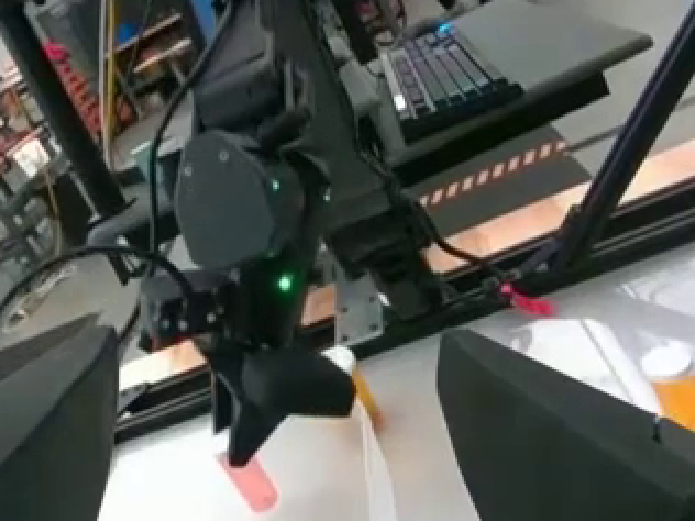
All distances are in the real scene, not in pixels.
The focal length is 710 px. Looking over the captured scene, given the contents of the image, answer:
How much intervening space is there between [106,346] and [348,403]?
34.3 cm

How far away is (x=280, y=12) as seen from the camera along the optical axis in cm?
58.2

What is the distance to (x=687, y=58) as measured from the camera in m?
0.582

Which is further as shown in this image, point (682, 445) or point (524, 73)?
point (524, 73)

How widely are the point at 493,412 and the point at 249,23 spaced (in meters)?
0.446

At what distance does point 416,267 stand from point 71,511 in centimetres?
61.6

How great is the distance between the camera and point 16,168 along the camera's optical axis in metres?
4.186

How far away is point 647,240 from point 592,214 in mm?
49

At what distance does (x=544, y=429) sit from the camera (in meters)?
0.083

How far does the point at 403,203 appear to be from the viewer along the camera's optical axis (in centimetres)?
65.1

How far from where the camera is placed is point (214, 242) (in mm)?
387

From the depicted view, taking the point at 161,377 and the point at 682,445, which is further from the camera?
the point at 161,377

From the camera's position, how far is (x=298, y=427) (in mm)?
645

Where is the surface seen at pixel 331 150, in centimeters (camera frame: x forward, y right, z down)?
(63.0, -1.7, -9.7)

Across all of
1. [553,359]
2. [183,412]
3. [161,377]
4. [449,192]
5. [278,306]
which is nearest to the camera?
[278,306]

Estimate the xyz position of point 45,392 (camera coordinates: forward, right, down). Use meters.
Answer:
(0.077, -0.034, 0.015)

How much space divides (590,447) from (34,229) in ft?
15.081

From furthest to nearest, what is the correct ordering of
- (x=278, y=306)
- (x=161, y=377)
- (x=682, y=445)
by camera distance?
(x=161, y=377) > (x=278, y=306) > (x=682, y=445)

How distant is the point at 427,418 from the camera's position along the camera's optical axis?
1.947 ft

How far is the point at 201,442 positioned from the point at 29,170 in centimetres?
399.6

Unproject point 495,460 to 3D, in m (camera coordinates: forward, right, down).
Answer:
(0.094, 0.018, 0.025)

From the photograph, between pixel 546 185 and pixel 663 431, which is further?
pixel 546 185

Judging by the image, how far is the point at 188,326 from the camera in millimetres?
432
